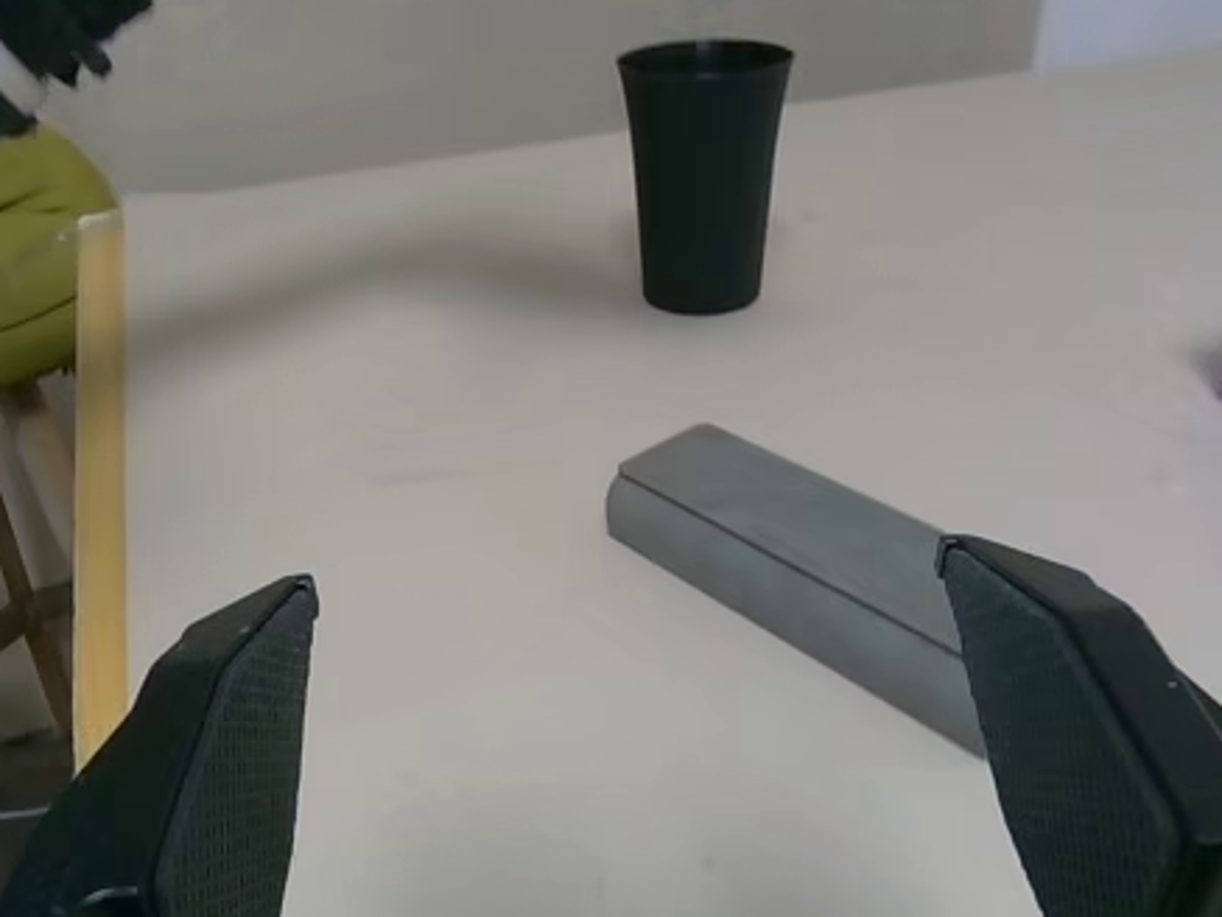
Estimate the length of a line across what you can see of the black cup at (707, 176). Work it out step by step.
Actual size ~ 13.2 cm
Opposite edges: (707, 40), (707, 311)
Size in the image = 311 - 40 = 271 px
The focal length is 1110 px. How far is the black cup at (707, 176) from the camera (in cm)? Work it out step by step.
Depth = focal length * actual size / size in the image = 1110 * 13.2 / 271 = 54.1 cm
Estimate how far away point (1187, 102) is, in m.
0.841
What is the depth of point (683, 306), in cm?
56.7
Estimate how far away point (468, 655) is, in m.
0.354
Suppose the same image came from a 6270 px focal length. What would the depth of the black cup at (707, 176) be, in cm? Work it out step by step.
Depth = focal length * actual size / size in the image = 6270 * 13.2 / 271 = 305.4 cm
